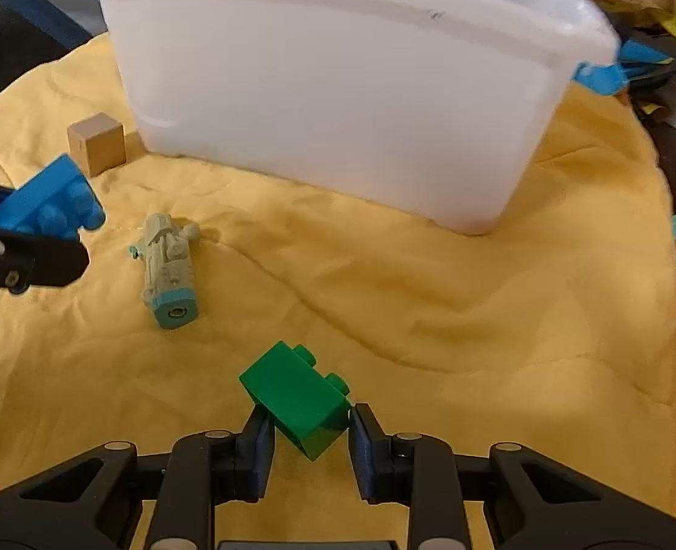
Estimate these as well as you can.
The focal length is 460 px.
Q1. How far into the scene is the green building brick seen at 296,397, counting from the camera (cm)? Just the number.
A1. 12.5

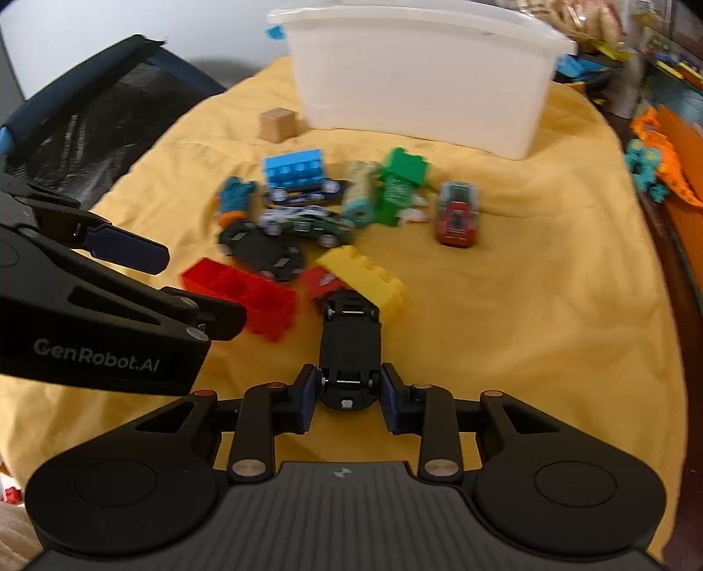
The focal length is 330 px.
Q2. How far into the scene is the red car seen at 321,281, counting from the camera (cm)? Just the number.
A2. 17.7

